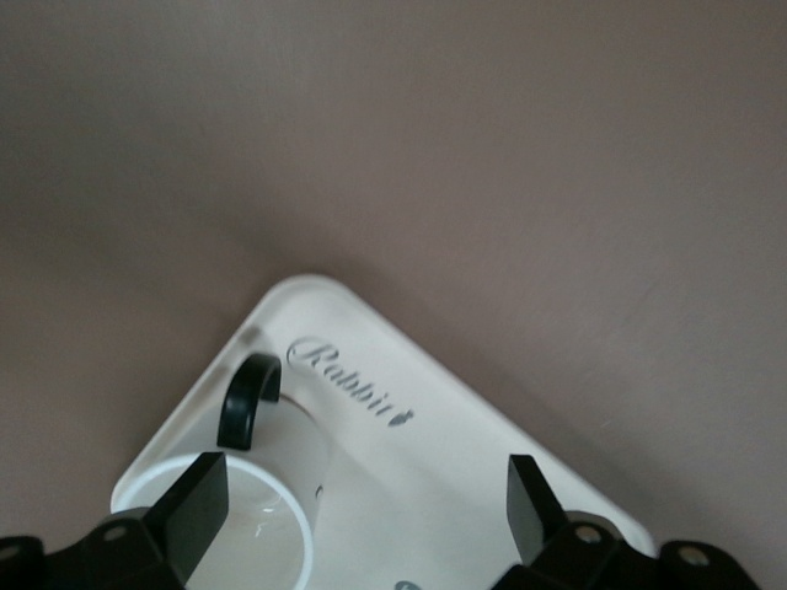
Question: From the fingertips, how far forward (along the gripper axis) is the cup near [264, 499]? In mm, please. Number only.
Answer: 103

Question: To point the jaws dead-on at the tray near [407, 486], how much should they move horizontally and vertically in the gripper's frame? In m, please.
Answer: right 0.017, down 0.068

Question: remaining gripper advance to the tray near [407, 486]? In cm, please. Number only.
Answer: 13.3

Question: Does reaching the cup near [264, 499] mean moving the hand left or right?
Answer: left

